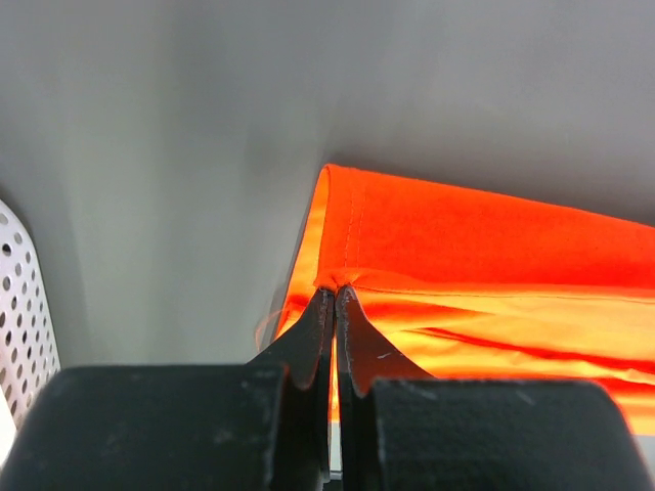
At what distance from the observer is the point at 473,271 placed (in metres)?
0.227

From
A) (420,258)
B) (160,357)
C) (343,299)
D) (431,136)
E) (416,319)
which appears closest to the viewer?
(343,299)

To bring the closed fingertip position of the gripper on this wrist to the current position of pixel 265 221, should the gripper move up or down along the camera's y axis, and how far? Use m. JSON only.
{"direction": "up", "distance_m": 0.033}

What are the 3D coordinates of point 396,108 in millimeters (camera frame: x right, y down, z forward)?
(30, -66, 191)

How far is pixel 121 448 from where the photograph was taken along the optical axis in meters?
0.030

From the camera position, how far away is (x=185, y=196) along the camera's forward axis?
0.682 ft

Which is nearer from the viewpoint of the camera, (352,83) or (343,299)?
(343,299)

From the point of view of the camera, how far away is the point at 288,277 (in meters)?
0.242

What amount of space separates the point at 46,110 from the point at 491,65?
205 millimetres

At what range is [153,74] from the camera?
0.573 feet

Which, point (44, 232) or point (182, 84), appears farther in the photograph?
point (44, 232)

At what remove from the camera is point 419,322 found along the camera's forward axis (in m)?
0.244

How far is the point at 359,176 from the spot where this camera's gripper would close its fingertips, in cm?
7.7

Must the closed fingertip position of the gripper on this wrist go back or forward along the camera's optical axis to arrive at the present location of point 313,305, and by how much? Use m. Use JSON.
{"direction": "back", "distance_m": 0.026}

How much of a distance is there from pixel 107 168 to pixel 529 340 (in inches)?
10.84

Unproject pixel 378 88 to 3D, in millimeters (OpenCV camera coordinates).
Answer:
(21, -73, 185)

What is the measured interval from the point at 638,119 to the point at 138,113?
24.6cm

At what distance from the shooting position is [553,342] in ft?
0.898

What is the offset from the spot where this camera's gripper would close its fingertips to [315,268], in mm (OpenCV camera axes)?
(-11, -6, 82)

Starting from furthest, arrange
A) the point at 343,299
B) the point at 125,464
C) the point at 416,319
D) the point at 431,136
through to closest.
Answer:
the point at 416,319 → the point at 431,136 → the point at 343,299 → the point at 125,464

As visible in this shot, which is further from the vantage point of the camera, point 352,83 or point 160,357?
point 160,357

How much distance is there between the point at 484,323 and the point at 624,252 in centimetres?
9.2

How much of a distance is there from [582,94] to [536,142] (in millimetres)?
29

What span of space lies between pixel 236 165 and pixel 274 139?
24 millimetres

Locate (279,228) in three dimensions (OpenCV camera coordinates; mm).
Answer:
(-29, -10, 223)

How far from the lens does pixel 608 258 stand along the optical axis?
0.771 feet

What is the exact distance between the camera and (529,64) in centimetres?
18.3
